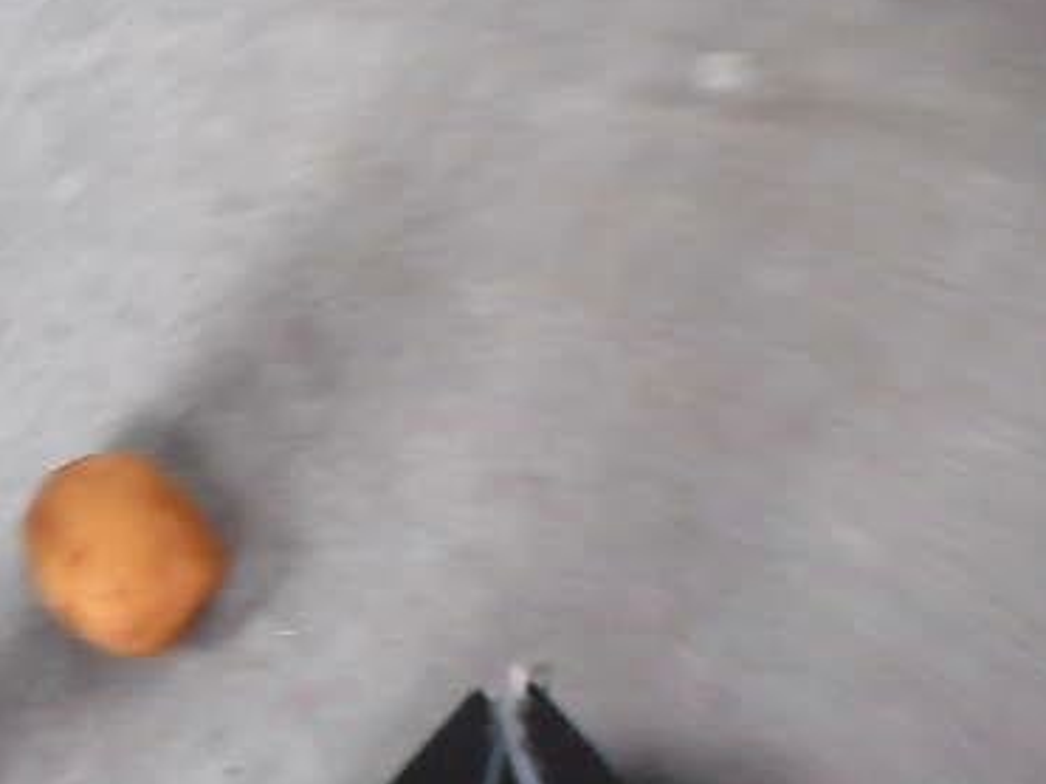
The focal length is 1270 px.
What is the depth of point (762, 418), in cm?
40.1
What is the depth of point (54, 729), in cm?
48.3
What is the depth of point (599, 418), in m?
0.429
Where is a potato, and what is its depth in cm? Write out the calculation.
Location: (128, 559)
Opposite edges: (47, 481), (188, 623)
Size in the image = sqrt((188 - 47)^2 + (623 - 481)^2) = 200 px
Actual size: about 7.3 cm
Depth = focal length * actual size / size in the image = 1270 * 7.3 / 200 = 46.4 cm
